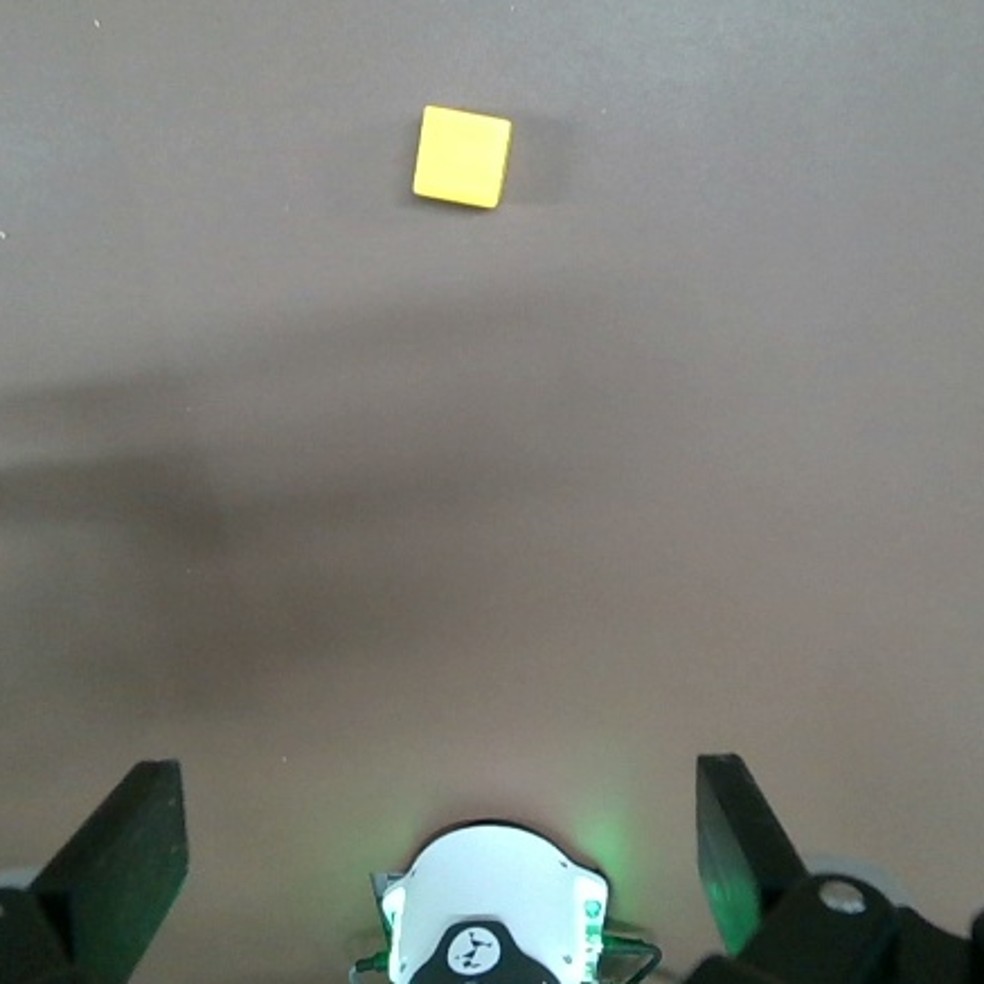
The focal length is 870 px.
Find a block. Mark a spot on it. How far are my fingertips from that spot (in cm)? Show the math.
Where the fingertips would meet: at (441, 771), depth: about 16.4 cm
Block: at (460, 167), depth: about 50.5 cm
Ahead = object depth - fingertip depth = 50.5 - 16.4 = 34.1 cm
Right of the fingertips: about -1.1 cm
Down from the fingertips: about -22.6 cm
Distance = sqrt(ahead^2 + right^2 + down^2) = sqrt(34.1^2 + (-1.1)^2 + (-22.6)^2) = 40.9 cm
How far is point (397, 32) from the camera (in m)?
0.528
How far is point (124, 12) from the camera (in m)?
0.532
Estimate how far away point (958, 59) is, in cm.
51.5
